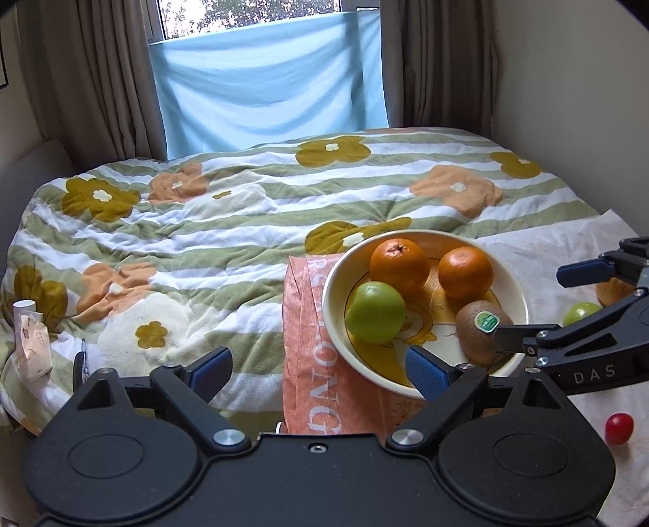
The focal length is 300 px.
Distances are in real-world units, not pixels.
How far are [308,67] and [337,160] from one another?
26.15 inches

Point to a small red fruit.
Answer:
[618, 427]

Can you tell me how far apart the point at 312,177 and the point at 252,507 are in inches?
36.82

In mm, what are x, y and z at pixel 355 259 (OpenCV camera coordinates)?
(39, -24, 311)

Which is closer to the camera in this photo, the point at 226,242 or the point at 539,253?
the point at 539,253

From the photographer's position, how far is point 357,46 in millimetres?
1131

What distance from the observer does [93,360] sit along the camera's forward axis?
18.99 inches

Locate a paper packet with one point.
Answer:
[32, 336]

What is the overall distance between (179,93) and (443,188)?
1.27 metres

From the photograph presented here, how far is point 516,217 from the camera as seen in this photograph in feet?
2.27

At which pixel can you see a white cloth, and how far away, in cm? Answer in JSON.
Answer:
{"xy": [547, 251], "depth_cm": 32.3}

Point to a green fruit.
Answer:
[580, 313]

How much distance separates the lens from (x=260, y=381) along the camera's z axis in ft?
1.54

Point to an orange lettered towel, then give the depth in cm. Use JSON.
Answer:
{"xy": [308, 345], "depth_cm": 26.4}

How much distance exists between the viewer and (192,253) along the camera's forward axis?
0.73 meters

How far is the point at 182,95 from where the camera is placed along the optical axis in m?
1.15

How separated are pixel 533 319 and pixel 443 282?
0.380 feet

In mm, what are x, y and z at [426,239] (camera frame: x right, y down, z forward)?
(123, -48, 325)

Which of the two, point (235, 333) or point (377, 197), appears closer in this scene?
point (235, 333)

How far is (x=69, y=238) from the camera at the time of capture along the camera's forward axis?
69.6 centimetres

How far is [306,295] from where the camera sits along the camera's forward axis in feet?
1.01

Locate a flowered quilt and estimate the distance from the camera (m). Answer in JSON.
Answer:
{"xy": [202, 251], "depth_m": 0.725}
